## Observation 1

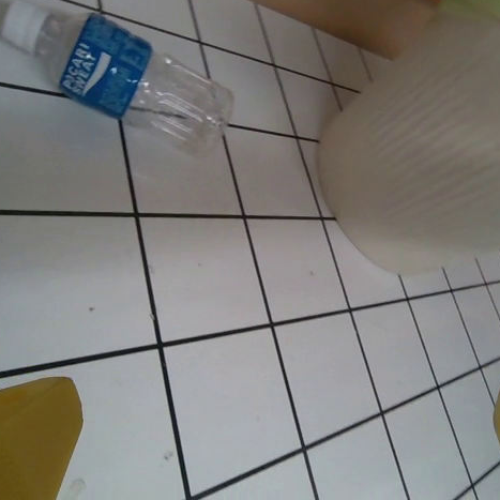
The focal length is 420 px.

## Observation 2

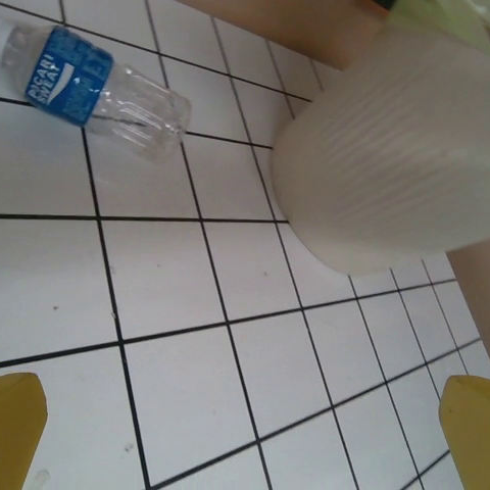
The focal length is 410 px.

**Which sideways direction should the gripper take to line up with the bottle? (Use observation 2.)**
left

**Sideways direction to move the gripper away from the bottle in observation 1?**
right

